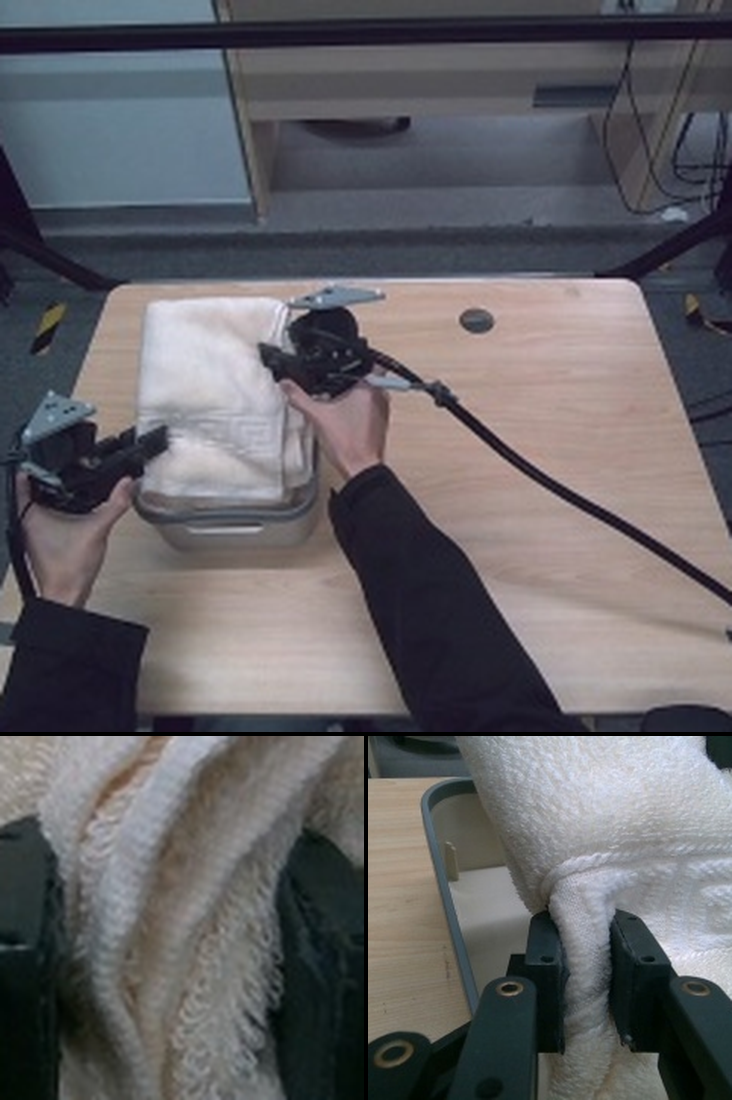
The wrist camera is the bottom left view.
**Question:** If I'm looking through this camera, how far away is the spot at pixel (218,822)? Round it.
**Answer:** 0.09 m.

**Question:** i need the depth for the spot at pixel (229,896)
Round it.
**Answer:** 0.09 m.

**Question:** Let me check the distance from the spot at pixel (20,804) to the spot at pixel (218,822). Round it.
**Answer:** 0.03 m.

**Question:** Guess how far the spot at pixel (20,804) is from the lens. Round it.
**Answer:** 0.10 m.

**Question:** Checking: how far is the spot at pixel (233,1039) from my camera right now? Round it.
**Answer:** 0.09 m.

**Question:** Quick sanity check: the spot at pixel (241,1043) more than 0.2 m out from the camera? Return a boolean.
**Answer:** False

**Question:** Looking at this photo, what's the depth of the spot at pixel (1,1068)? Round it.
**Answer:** 0.08 m.

